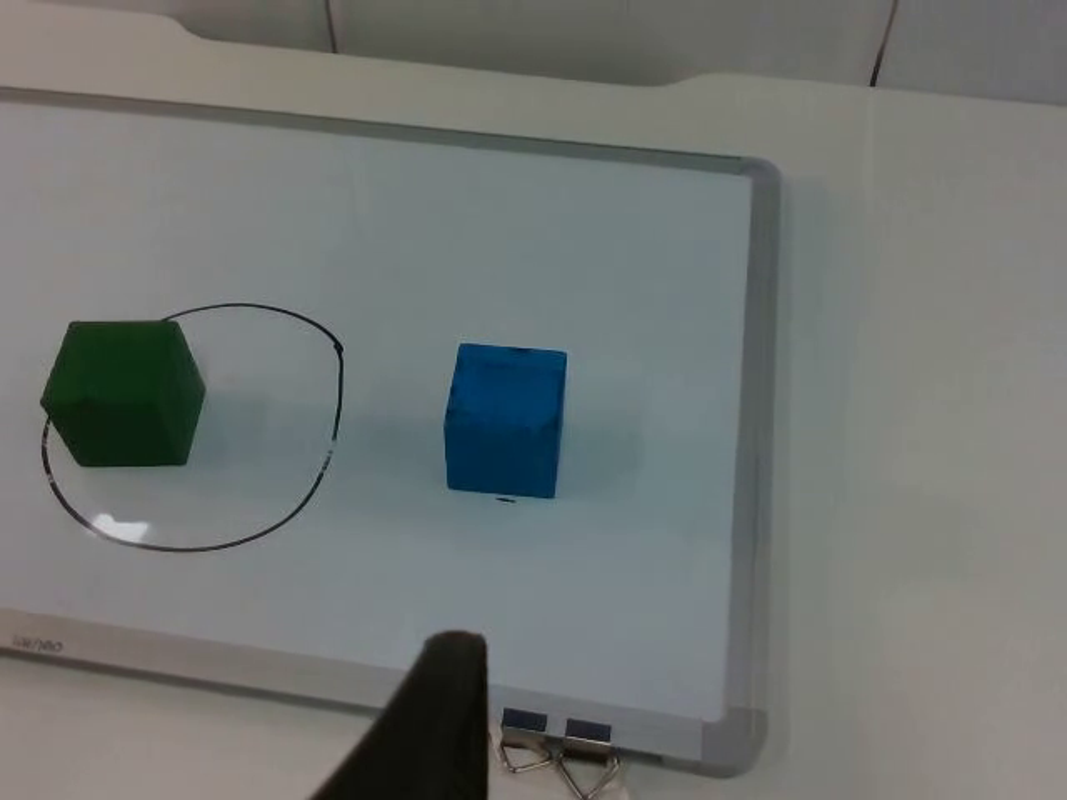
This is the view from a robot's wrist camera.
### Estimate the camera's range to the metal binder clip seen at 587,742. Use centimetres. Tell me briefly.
The camera sees the metal binder clip seen at 587,742 at a depth of 38 centimetres.

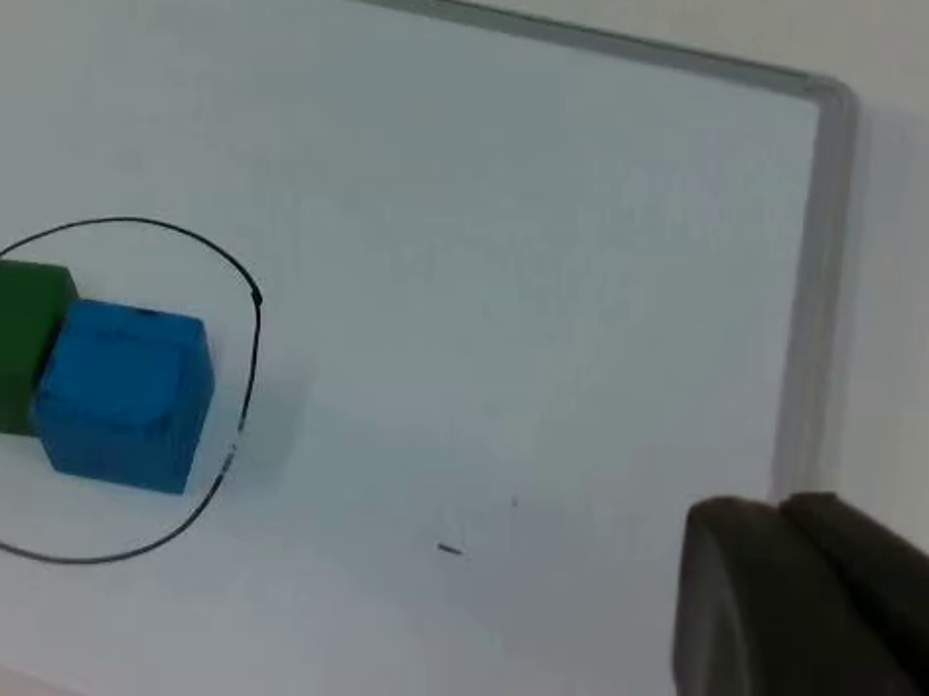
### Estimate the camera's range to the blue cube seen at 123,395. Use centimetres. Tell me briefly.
The camera sees the blue cube seen at 123,395 at a depth of 41 centimetres.

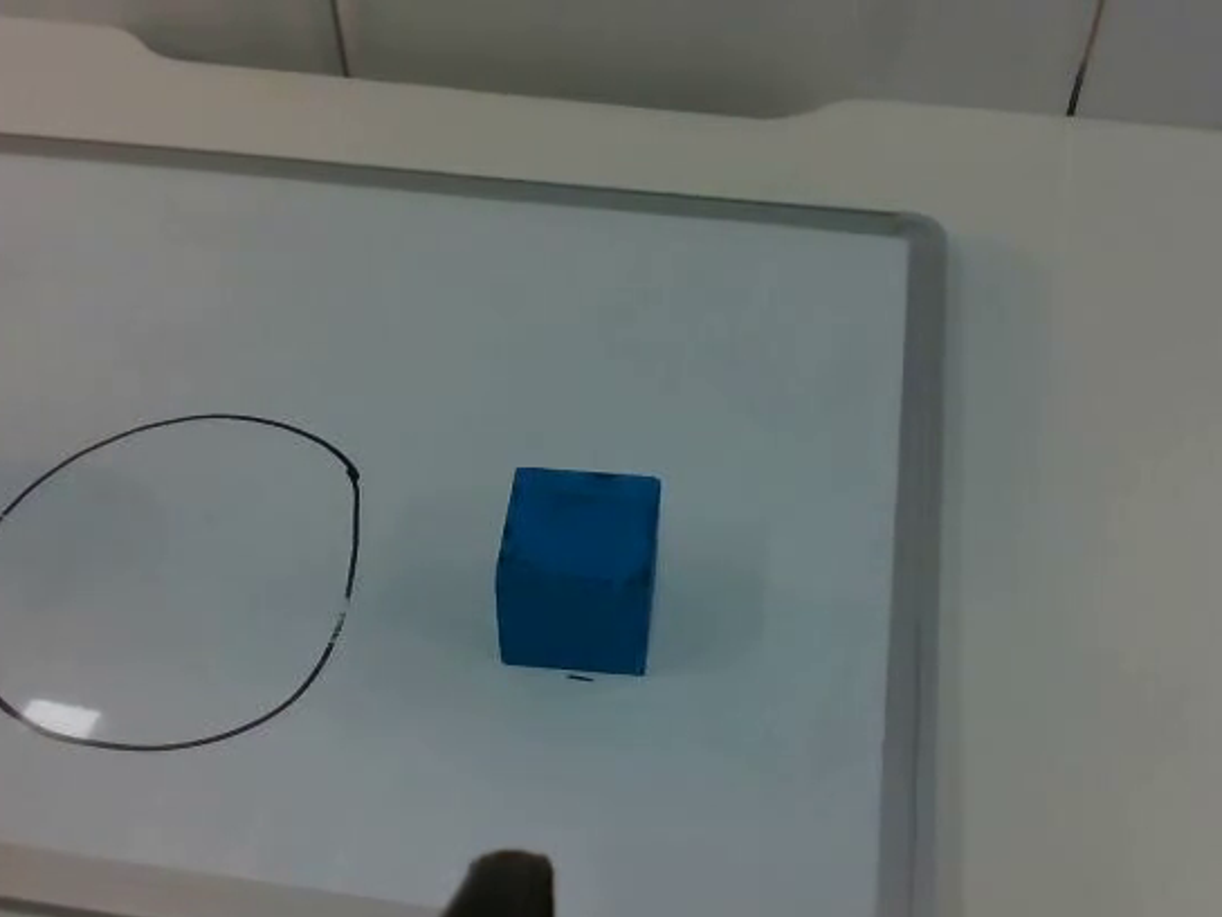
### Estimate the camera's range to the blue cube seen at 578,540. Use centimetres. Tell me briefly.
The camera sees the blue cube seen at 578,540 at a depth of 44 centimetres.

